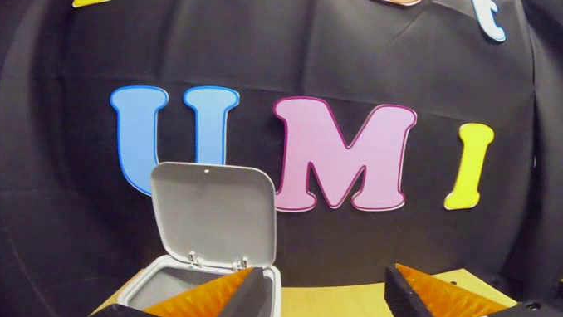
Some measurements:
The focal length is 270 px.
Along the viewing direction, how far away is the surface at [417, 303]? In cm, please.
8.8 cm
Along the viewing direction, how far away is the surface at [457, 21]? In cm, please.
54.3 cm
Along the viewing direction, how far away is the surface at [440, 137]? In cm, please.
62.1 cm
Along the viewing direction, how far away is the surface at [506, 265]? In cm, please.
72.3 cm
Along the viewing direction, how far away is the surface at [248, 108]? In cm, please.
59.9 cm
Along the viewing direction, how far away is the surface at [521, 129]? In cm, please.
61.8 cm
